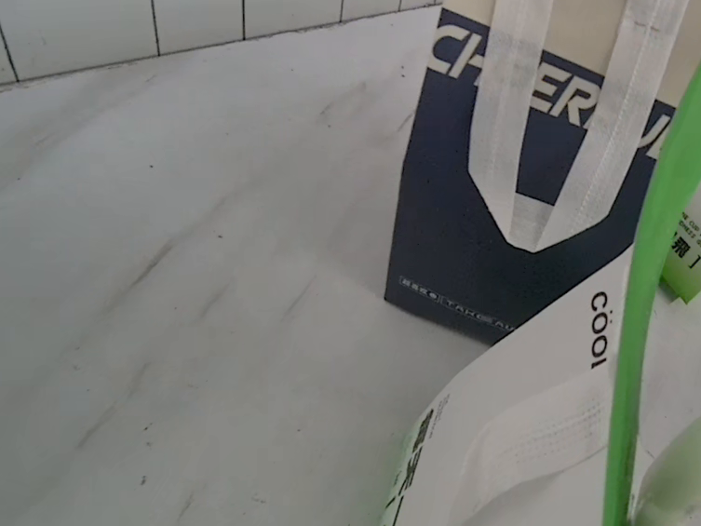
How far does the camera sit from point (251, 509)?
a) 49.0 centimetres
b) 33.2 centimetres

b) 33.2 centimetres

Depth of point (42, 413) from the viewer?
a) 64.4 centimetres
b) 35.0 centimetres
c) 19.0 centimetres

b) 35.0 centimetres

Answer this for the image: point (587, 219) closer to the camera than point (382, 47)?
a) No
b) Yes

b) Yes

Give the depth of point (239, 319) relative to the camera.
a) 38.4 centimetres
b) 25.0 centimetres
c) 16.2 centimetres

a) 38.4 centimetres

I need to know if point (41, 468) is closer than 60 centimetres to the camera.
a) Yes
b) No

a) Yes

Length of the straight line joining point (382, 47) and point (563, 239)?
a) 15.8 centimetres
b) 29.2 centimetres
c) 54.1 centimetres
d) 8.5 centimetres

b) 29.2 centimetres

